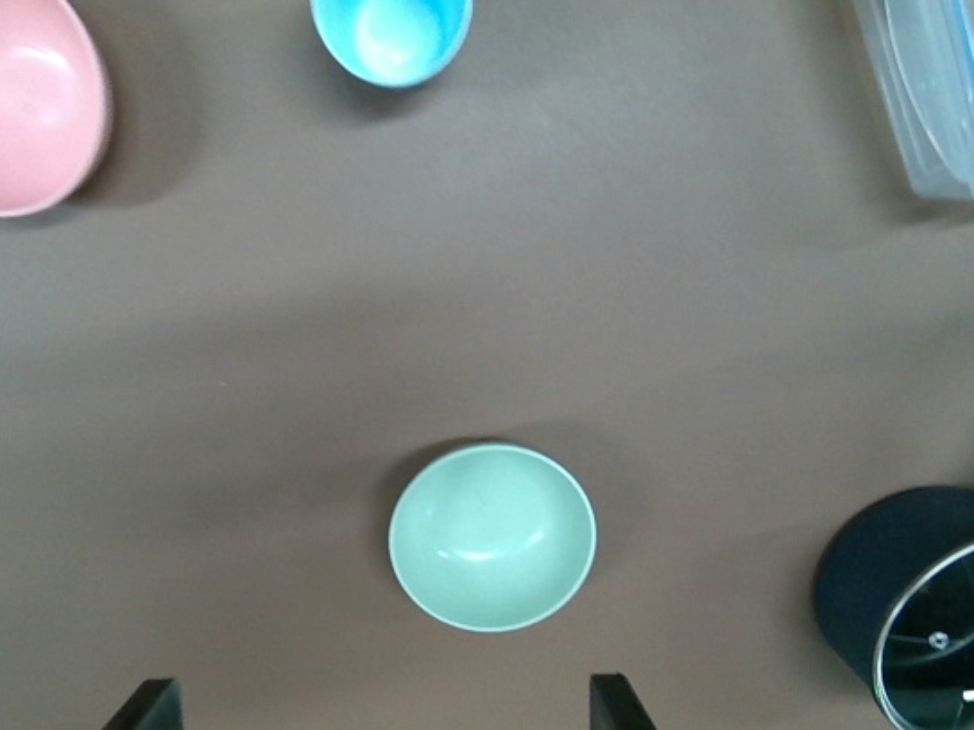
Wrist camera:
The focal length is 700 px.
Question: What vertical jog, in the gripper frame, puts the fingertips in line with the blue bowl located at 391,43?
a: down: 26 cm
b: up: 26 cm
Answer: b: up: 26 cm

Question: Given the gripper's current pointing direction, how far ahead of the fingertips is the blue bowl located at 391,43?
a: 13 cm
b: 27 cm
Answer: b: 27 cm

Question: For this image, determine the depth of the green bowl located at 495,526.
a: 76 cm
b: 50 cm
Answer: b: 50 cm

Question: which way to nudge the arm for the green bowl located at 495,526, left or right
a: right
b: left
Answer: a: right

